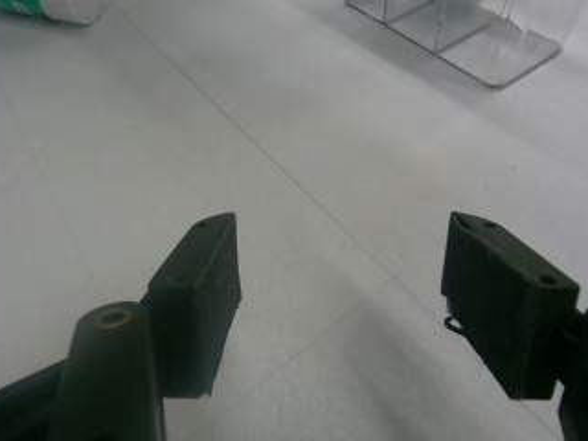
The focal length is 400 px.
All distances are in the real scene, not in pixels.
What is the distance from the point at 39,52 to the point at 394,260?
0.266 metres

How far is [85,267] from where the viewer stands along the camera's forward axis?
0.548 feet

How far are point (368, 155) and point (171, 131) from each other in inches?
4.02

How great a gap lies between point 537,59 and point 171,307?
23.1cm

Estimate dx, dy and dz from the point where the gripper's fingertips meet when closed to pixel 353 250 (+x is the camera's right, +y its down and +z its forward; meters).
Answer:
(0.011, 0.006, 0.046)

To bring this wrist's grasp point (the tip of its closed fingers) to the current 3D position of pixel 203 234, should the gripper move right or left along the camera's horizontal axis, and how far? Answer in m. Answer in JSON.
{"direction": "left", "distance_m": 0.033}

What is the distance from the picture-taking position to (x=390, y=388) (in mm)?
128

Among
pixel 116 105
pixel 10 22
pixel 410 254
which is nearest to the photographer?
pixel 410 254

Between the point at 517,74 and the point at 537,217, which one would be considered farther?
the point at 517,74

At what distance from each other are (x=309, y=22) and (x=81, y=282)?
0.663 ft

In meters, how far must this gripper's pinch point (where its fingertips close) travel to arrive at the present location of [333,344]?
0.045

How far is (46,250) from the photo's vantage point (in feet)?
0.570

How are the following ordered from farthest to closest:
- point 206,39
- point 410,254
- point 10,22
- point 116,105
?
1. point 10,22
2. point 206,39
3. point 116,105
4. point 410,254

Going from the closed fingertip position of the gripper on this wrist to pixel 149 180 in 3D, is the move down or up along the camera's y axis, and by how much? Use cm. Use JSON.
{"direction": "up", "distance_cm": 2.5}

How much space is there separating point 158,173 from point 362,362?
12.7cm

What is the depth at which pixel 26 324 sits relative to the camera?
155 mm

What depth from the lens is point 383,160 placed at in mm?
183

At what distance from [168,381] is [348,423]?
0.237 feet

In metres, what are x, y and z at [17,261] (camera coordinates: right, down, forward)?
(-0.117, 0.018, 0.172)

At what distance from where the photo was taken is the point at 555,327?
0.213ft

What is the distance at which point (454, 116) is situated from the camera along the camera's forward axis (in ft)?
0.639

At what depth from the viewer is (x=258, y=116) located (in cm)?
20.9

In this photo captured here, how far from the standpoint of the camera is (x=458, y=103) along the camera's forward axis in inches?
7.87

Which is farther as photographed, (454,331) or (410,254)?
(410,254)

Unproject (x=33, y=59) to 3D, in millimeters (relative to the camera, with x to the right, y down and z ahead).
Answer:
(-168, -104, 262)

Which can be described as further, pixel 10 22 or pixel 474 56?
pixel 10 22

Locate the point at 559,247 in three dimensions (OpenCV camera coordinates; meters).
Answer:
(0.102, 0.010, 0.150)
